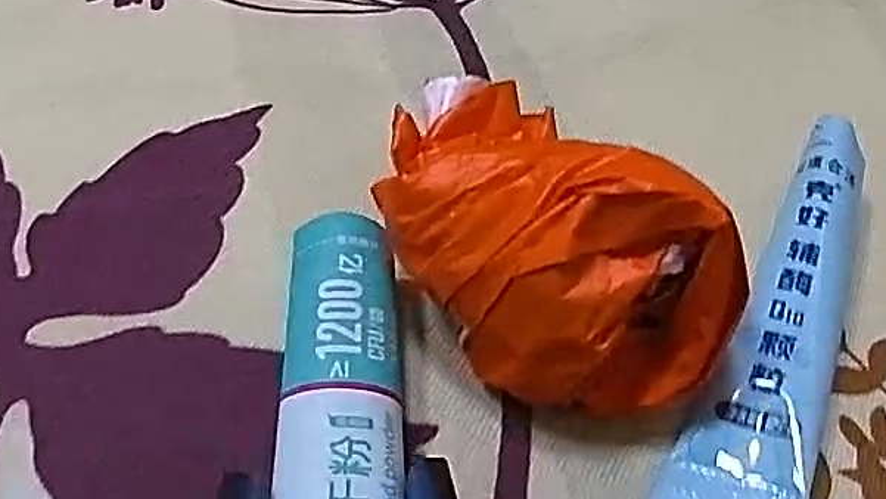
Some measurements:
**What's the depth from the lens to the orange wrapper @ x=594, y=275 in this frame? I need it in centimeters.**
11.5 centimeters.

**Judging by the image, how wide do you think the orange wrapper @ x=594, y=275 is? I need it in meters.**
0.037 meters.

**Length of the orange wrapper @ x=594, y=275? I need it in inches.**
2.1 inches.

